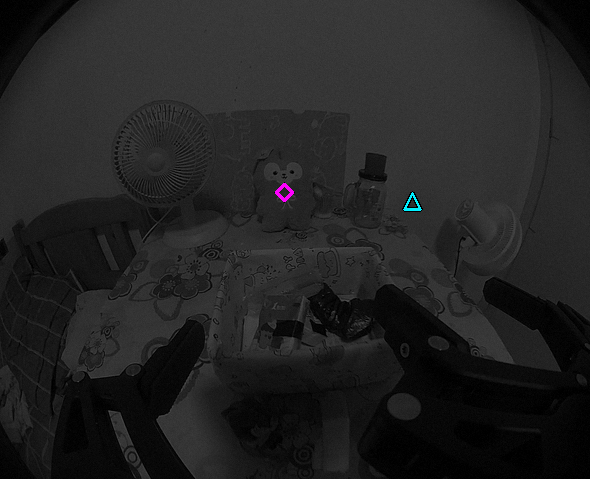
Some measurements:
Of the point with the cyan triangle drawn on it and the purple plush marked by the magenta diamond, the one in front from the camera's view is the purple plush marked by the magenta diamond.
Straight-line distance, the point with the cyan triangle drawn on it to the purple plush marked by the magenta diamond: 463 millimetres.
